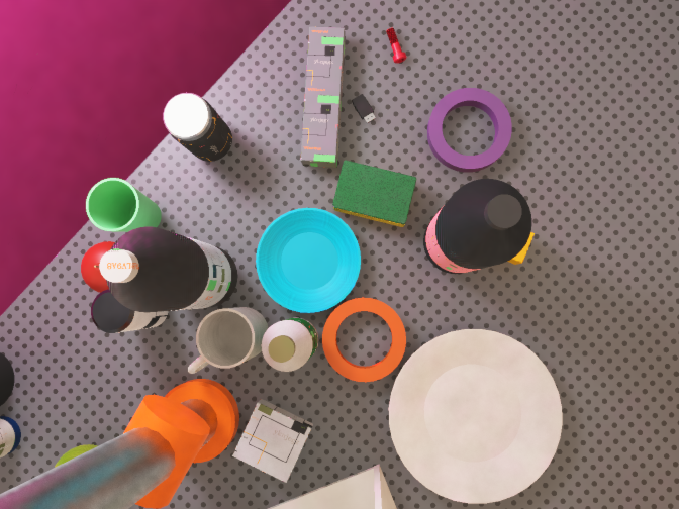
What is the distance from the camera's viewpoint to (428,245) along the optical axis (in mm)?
789

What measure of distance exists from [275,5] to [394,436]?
1260mm

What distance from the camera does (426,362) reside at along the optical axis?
2.720 ft

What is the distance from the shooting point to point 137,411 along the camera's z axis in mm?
656

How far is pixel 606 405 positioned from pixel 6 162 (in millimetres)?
1154

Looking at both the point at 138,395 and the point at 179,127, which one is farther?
the point at 138,395

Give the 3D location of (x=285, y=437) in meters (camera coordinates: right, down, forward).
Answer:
(-0.071, 0.242, 0.817)

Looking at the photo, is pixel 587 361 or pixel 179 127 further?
pixel 587 361

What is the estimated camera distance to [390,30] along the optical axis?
0.863 meters

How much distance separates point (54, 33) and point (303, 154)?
0.561 metres

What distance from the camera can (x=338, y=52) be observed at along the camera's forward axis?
2.757 feet

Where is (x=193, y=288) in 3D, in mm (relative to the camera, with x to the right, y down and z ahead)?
(-156, 36, 661)

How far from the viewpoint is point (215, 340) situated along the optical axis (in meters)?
0.834

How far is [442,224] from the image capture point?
25.04 inches

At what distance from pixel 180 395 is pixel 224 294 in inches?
5.77

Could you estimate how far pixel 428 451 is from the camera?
827 millimetres

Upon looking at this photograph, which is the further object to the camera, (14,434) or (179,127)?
(14,434)
